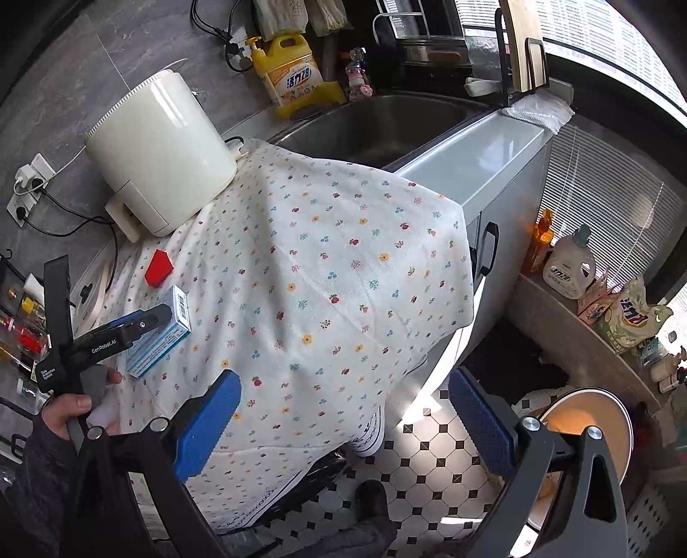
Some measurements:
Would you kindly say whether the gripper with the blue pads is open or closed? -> The gripper is open, with its two blue-padded jaws apart.
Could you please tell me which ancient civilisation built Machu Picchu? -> The Inca
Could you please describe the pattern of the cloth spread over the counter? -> White with small, colourful flowers
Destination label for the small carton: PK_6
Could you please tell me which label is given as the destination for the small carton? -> PK_6
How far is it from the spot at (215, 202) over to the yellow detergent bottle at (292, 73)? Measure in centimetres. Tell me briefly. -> That's roughly 37.6 cm.
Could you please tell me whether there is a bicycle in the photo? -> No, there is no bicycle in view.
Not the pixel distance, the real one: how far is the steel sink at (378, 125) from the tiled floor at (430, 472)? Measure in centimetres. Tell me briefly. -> It comes to 113.0 cm.
